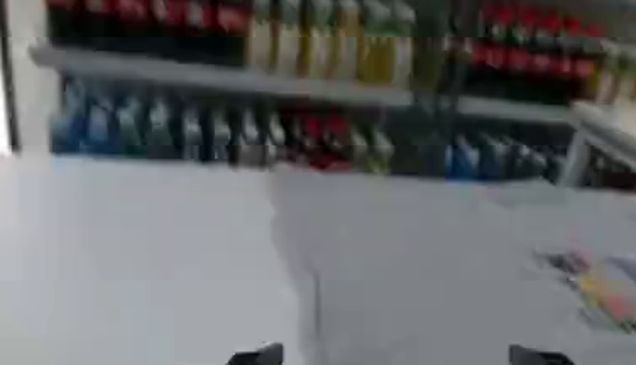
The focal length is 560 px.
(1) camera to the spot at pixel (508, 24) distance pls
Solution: Approx. 1.37m
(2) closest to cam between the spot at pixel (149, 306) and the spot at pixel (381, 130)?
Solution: The spot at pixel (149, 306)
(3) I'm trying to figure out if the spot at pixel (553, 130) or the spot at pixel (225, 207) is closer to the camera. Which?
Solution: The spot at pixel (225, 207)
